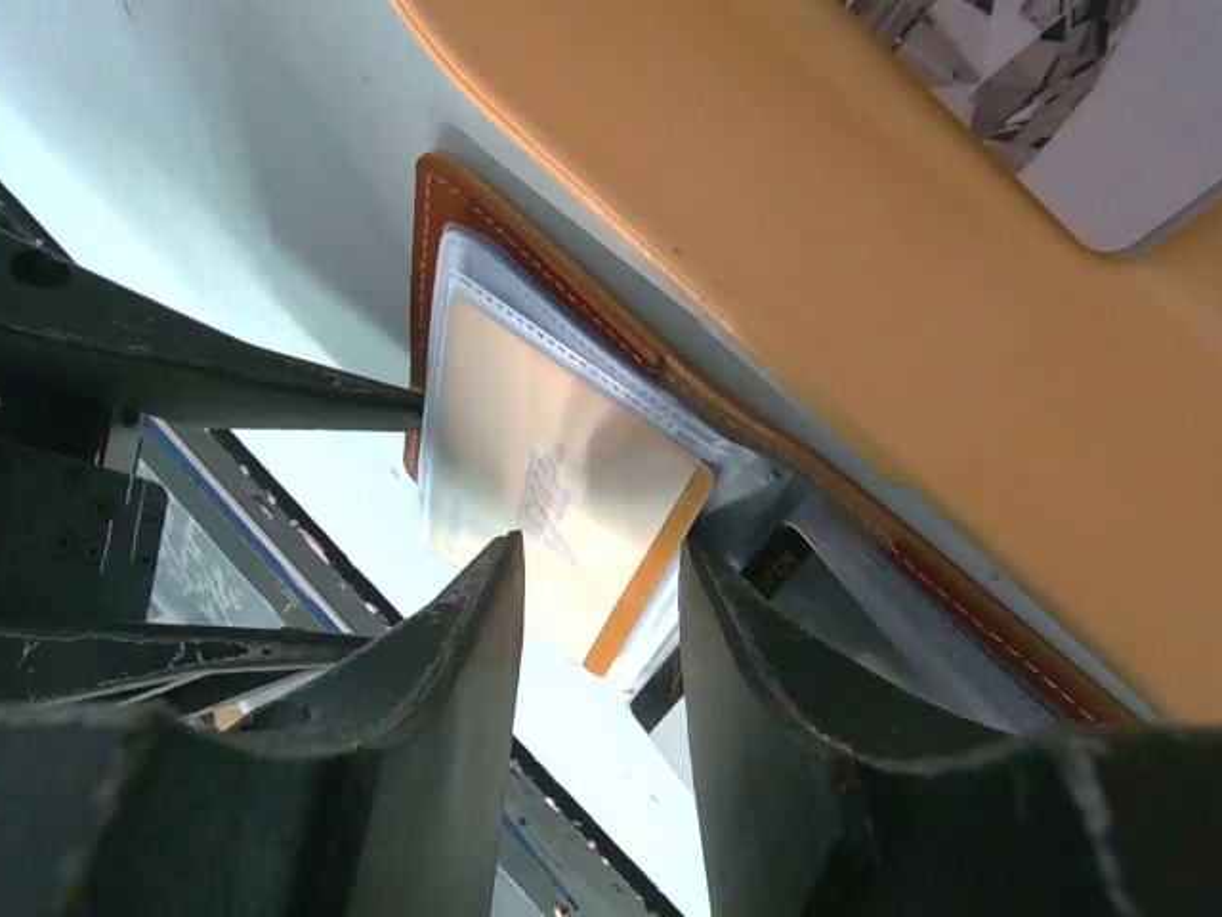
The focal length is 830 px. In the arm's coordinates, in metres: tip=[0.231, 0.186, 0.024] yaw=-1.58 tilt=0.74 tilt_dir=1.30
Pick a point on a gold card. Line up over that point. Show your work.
Gold card: pixel (548, 463)
Spot straight below the gripper: (615, 538)
Error right in the picture ≈ -0.015 m
Error up in the picture ≈ 0.010 m
Picture right, in the arm's axes = (cos(yaw), sin(yaw)) = (cos(-1.58), sin(-1.58)) = (-0.009, -1.000)
Picture up, in the arm's axes = (-sin(yaw), cos(yaw)) = (1.000, -0.009)
Move = error right · picture right + error up · picture up = -0.015 · (-0.009, -1.000) + 0.010 · (1.000, -0.009) = (0.010, 0.015) m
New position = tip + move = (0.231, 0.186) + (0.010, 0.015) = (0.241, 0.201) m
Distance to move = √(0.010² + 0.015²) = 0.018 m
Lined up to begin with (within 0.02 m)? 0.018 < 0.02, so yes
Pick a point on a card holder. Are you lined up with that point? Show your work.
Card holder: pixel (457, 201)
Spot straight below the gripper: (615, 538)
Error right in the picture ≈ -0.041 m
Error up in the picture ≈ 0.052 m
Picture right, in the arm's axes = (cos(yaw), sin(yaw)) = (cos(-1.58), sin(-1.58)) = (-0.009, -1.000)
Picture up, in the arm's axes = (-sin(yaw), cos(yaw)) = (1.000, -0.009)
Move = error right · picture right + error up · picture up = -0.041 · (-0.009, -1.000) + 0.052 · (1.000, -0.009) = (0.052, 0.041) m
New position = tip + move = (0.231, 0.186) + (0.052, 0.041) = (0.283, 0.227) m
Distance to move = √(0.052² + 0.041²) = 0.066 m
Lined up (within 0.02 m)? 0.066 ≥ 0.02, so no
